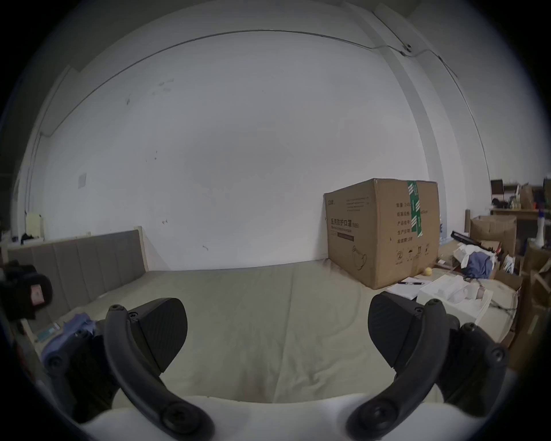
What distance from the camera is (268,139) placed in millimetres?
1141

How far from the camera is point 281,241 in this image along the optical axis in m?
1.184

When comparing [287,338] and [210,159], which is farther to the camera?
[210,159]

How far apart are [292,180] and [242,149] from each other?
1.455 feet

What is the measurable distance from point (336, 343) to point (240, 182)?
3.569 feet

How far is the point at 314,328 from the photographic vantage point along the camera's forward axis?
1.441 ft

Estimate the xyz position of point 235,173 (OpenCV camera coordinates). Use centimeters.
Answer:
(-29.2, -34.4, 113.4)

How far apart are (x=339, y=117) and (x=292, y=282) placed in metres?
1.371

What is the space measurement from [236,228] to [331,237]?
27.08 inches

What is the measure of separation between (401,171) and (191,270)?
81.52 inches

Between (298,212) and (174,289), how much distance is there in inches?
37.99

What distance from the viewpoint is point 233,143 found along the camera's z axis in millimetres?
1121

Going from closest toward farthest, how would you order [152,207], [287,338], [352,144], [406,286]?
1. [287,338]
2. [406,286]
3. [152,207]
4. [352,144]

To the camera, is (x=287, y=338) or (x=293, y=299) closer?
(x=287, y=338)

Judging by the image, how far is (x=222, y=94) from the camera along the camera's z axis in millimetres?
1088

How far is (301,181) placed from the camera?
117.9 centimetres

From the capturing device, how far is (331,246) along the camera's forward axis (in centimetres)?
114.1

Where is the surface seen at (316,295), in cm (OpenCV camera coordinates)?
(17.8, 32.7, 65.2)

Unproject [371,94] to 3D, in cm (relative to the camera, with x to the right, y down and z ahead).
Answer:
(102.0, -134.3, 119.5)

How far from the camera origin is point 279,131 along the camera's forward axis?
1145 millimetres

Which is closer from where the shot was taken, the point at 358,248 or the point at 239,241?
the point at 358,248

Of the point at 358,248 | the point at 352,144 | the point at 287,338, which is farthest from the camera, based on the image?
the point at 352,144

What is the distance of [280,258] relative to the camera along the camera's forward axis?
1.186m
